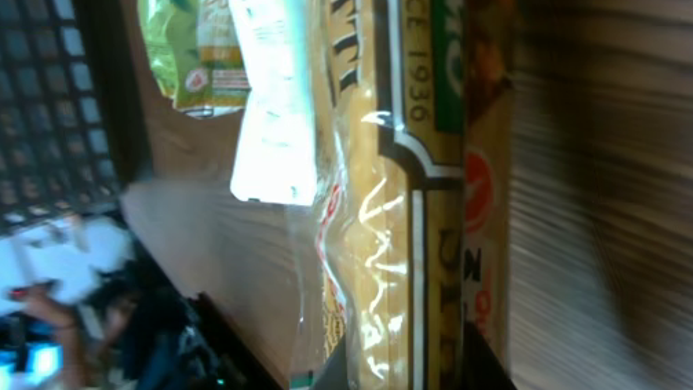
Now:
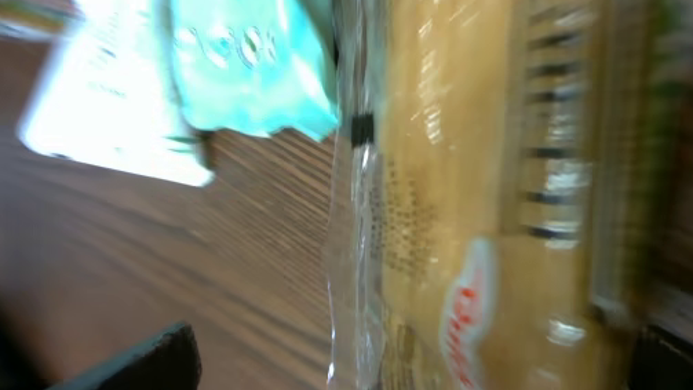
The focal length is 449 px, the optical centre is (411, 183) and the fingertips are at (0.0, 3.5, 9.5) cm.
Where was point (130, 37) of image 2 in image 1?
[283, 98]
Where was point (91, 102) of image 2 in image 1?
[267, 154]
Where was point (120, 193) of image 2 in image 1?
[294, 222]
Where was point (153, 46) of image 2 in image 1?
[300, 102]
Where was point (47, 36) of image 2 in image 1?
[236, 109]
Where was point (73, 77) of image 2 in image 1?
[253, 137]
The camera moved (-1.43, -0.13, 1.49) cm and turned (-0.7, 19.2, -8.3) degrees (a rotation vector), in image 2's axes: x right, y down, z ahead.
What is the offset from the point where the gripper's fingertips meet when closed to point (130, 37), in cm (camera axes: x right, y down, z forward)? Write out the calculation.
Match in image 1: (283, 98)
Lens distortion: small, but the shift is too small to rely on once the turn is undone
Estimated depth ≈ 16.3 cm
Right of the camera ≈ -10.4 cm
Down from the camera ≈ -5.4 cm
Offset = (right, down, depth) − fingertips = (-10.4, -5.4, 16.3) − (0.0, 3.5, 9.5) = (-10.4, -8.9, 6.8) cm
Between the fingers? no
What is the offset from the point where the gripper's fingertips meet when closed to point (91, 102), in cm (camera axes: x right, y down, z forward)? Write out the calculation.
Match in image 1: (267, 154)
Lens distortion: small, but the shift is too small to rely on once the turn is undone
Estimated depth ≈ 18.1 cm
Right of the camera ≈ -13.1 cm
Down from the camera ≈ -3.3 cm
Offset = (right, down, depth) − fingertips = (-13.1, -3.3, 18.1) − (0.0, 3.5, 9.5) = (-13.1, -6.8, 8.6) cm
Between the fingers? no
